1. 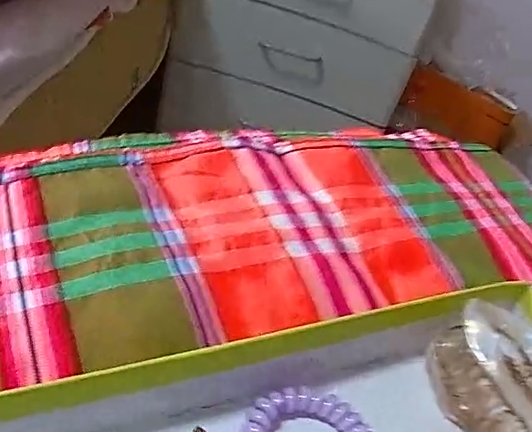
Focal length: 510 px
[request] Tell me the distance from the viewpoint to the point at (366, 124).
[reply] 85.1 cm
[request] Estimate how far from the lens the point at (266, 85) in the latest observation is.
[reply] 83.1 cm
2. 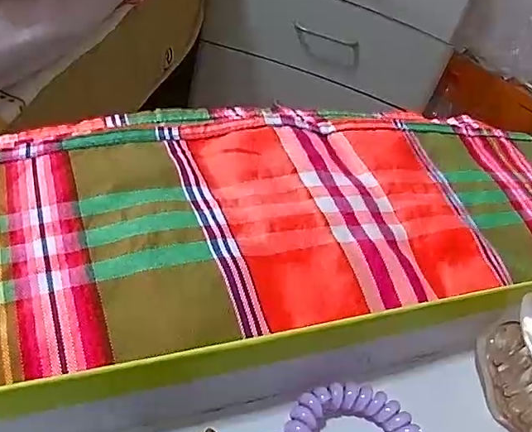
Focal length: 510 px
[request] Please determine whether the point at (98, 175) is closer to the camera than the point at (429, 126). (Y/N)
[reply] Y
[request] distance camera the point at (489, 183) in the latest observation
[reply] 27.6 cm
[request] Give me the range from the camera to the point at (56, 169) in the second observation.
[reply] 19.0 cm
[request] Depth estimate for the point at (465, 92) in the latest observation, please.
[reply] 98.5 cm
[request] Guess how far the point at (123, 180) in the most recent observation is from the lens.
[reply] 19.4 cm
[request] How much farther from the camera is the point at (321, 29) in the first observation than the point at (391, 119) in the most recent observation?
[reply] 47.6 cm
